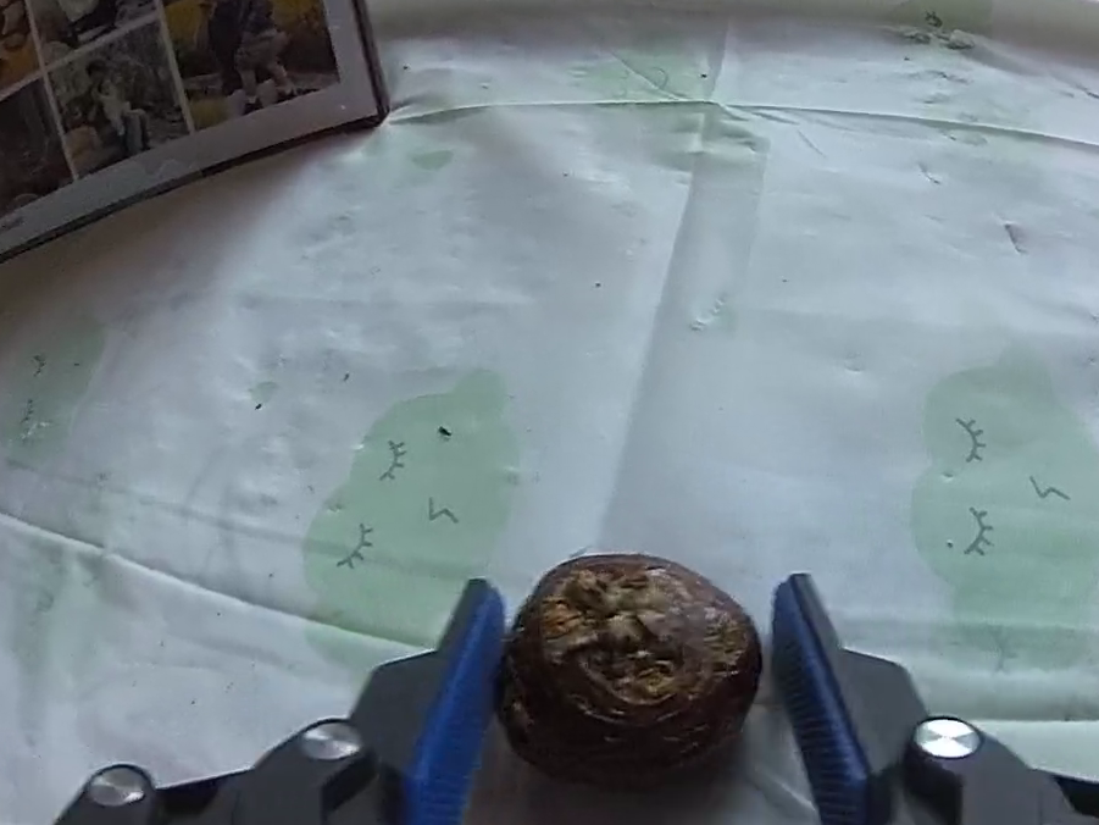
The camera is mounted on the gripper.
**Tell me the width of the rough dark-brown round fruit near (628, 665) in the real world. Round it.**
about 4 centimetres

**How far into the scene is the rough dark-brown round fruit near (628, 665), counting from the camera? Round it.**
about 10 centimetres

